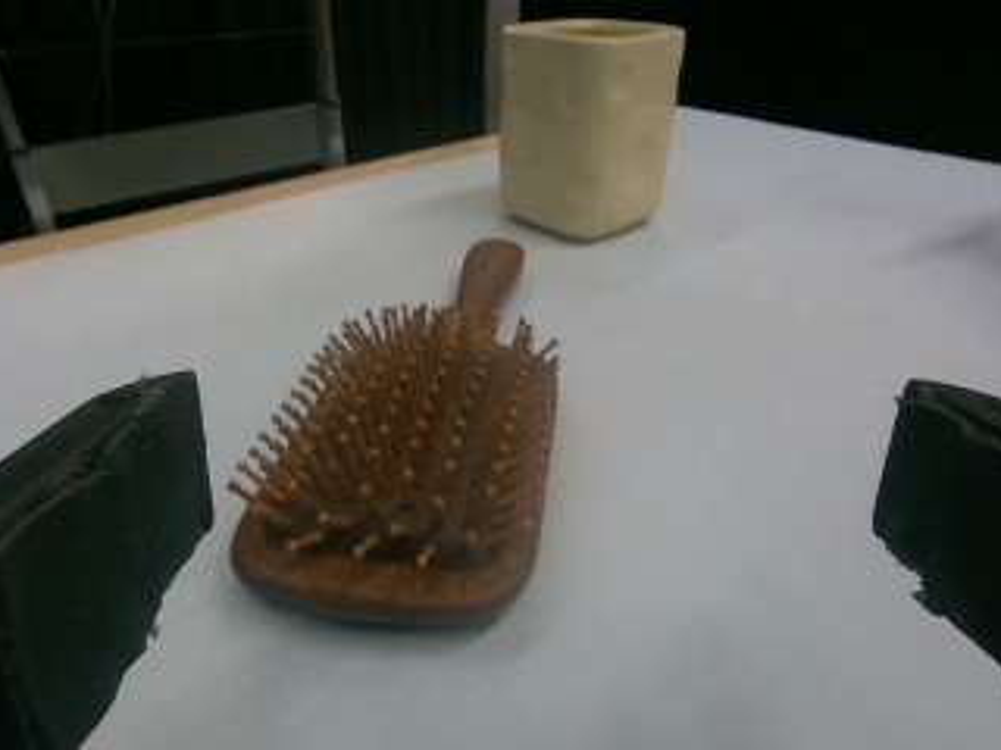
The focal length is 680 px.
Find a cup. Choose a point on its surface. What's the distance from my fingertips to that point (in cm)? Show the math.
Where the fingertips would meet: at (536, 420), depth ≈ 11.4 cm
Cup: at (589, 123), depth ≈ 35.8 cm
Ahead = object depth - fingertip depth = 35.8 - 11.4 = 24.4 cm
Right of the fingertips ≈ 4.9 cm
Down from the fingertips ≈ -14.1 cm
Distance = sqrt(ahead^2 + right^2 + down^2) = sqrt(24.4^2 + 4.9^2 + (-14.1)^2) = 28.6 cm
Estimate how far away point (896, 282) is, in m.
0.357
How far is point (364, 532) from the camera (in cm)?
17.3
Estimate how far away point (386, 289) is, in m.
0.350
